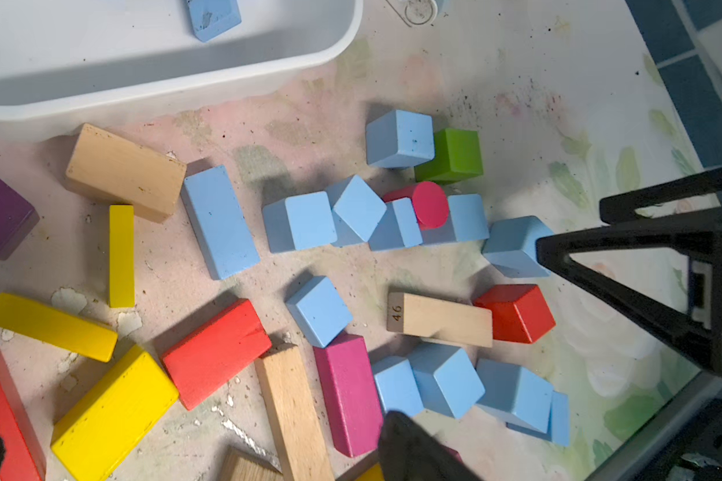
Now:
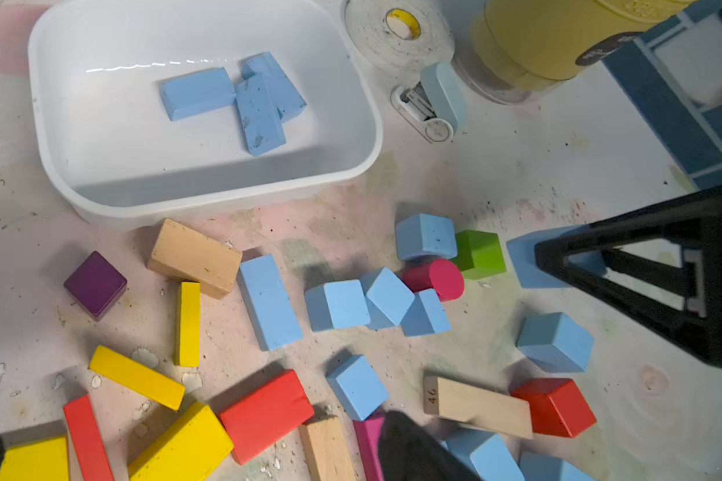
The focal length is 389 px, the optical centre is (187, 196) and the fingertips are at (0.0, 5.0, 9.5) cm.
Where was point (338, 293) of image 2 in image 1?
[301, 208]
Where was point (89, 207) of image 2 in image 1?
out of view
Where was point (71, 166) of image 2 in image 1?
out of view
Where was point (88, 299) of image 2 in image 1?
out of view
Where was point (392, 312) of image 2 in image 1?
[361, 227]
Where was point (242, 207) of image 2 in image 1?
[187, 107]
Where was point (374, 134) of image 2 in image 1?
[352, 8]
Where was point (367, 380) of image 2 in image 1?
[330, 303]
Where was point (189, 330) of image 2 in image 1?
[122, 263]
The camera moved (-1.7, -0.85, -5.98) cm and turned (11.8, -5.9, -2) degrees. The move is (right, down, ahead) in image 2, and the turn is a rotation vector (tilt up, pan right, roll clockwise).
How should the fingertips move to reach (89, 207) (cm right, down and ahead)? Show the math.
Match in image 1: out of view, so can't triangulate
Depth ≈ 22.9 cm
Right of the camera = (x − centre x) × depth / focal length = (89 − 187) × 22.9 / 389 = -5.8 cm
Down from the camera = (y − centre y) × depth / focal length = (207 − 196) × 22.9 / 389 = 0.6 cm
Offset = (right, down, depth) − fingertips = (-5.8, 0.6, 22.9) − (0.0, 5.0, 9.5) = (-5.8, -4.4, 13.4) cm
Between the fingers? no
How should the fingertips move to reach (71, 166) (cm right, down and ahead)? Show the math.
Match in image 1: out of view, so can't triangulate
Depth ≈ 30.3 cm
Right of the camera = (x − centre x) × depth / focal length = (71 − 187) × 30.3 / 389 = -9.0 cm
Down from the camera = (y − centre y) × depth / focal length = (166 − 196) × 30.3 / 389 = -2.3 cm
Offset = (right, down, depth) − fingertips = (-9.0, -2.3, 30.3) − (0.0, 5.0, 9.5) = (-9.0, -7.3, 20.8) cm
Between the fingers? no
